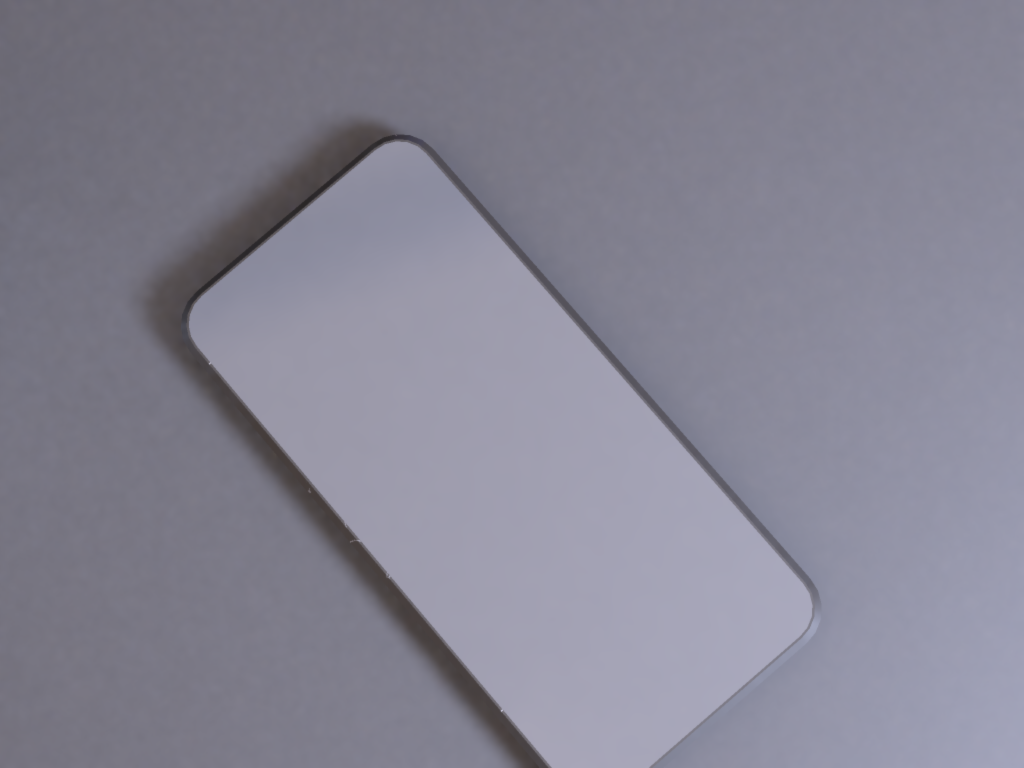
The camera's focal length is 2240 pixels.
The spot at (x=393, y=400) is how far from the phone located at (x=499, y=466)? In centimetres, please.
2.7 cm
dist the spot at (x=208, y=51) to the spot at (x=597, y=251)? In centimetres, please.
9.8 cm
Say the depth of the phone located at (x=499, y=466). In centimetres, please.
47.1 cm
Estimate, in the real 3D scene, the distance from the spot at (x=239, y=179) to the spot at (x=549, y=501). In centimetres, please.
10.0 cm
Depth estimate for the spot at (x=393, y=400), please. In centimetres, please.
47.4 cm
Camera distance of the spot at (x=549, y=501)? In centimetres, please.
46.9 cm
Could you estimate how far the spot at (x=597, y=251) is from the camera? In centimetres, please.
48.5 cm
